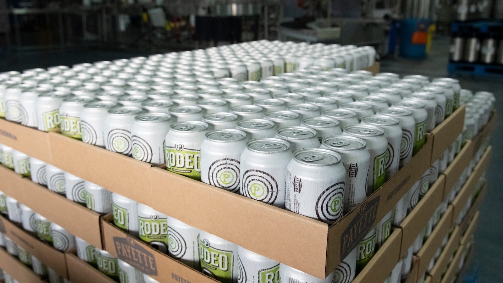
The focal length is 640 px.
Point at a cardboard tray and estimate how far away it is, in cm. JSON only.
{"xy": [278, 221], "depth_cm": 76.2}
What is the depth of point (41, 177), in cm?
115.1
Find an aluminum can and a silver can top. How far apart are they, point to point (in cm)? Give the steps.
Aluminum can: at (352, 167), depth ≈ 80.7 cm
Silver can top: at (317, 157), depth ≈ 79.1 cm
Difference across the image ≈ 4.8 cm
Depth difference = 80.7 - 79.1 = 1.6 cm
Distance = sqrt(difference across the image^2 + depth difference^2) = sqrt(4.8^2 + 1.6^2) = 5.1 cm
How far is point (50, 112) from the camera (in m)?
1.079
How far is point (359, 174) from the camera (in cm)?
81.2
